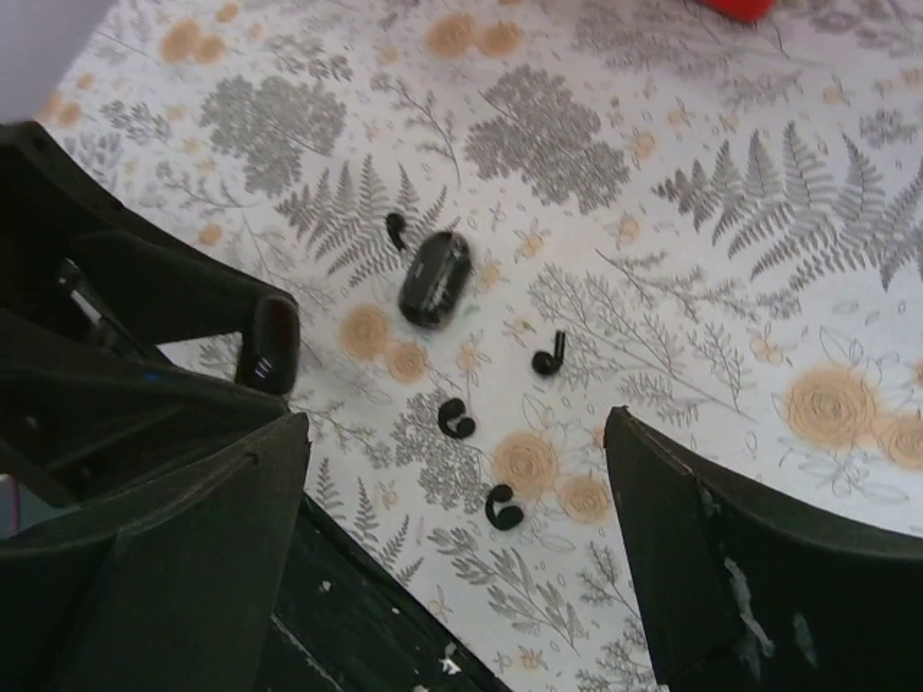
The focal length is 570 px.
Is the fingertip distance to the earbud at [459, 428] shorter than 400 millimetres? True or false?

True.

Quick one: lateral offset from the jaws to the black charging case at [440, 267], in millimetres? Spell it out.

Thirteen millimetres left.

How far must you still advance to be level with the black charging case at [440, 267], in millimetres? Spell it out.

One hundred ninety-seven millimetres.

